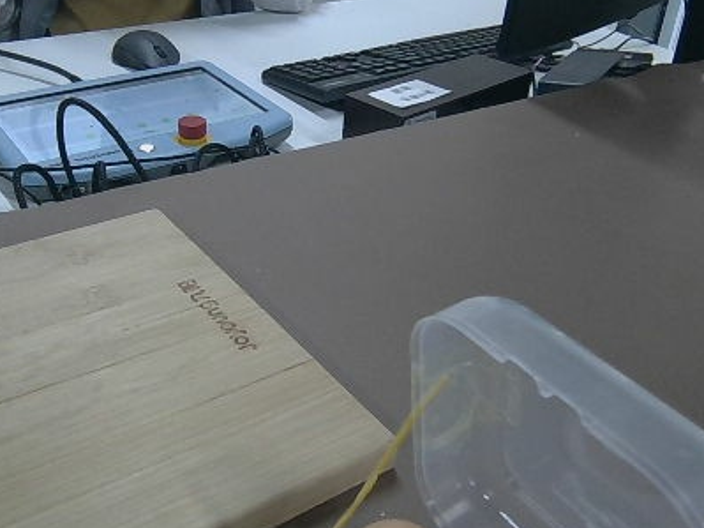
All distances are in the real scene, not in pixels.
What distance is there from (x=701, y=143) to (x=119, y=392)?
55.3cm

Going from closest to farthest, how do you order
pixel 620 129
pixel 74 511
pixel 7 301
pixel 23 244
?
pixel 74 511, pixel 7 301, pixel 23 244, pixel 620 129

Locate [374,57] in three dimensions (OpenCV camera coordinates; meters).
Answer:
(0.030, -0.278, 1.109)

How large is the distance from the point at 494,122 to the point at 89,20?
951 millimetres

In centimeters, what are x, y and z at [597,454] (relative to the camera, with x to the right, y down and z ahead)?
(5.7, 4.4, 19.5)

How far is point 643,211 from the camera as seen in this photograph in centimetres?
59.8

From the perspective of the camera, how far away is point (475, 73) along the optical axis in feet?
3.111

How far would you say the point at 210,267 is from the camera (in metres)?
0.463

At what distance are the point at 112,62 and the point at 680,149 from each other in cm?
74.6

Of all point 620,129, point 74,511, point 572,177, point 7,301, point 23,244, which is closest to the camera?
point 74,511

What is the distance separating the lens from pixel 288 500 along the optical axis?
331 millimetres

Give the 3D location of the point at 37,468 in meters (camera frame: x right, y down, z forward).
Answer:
(-0.128, 0.084, 0.328)

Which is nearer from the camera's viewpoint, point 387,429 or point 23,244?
point 387,429

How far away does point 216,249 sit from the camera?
510mm

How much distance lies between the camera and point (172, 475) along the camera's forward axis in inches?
13.01

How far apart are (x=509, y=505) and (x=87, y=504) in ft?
0.530

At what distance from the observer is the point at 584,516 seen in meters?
0.249

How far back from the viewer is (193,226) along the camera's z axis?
531 millimetres

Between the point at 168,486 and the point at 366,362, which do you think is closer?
the point at 168,486

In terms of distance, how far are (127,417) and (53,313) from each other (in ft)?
0.304

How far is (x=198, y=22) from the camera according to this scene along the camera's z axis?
4.226ft

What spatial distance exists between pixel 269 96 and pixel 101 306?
64.1 centimetres

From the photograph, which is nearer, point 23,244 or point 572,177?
point 23,244
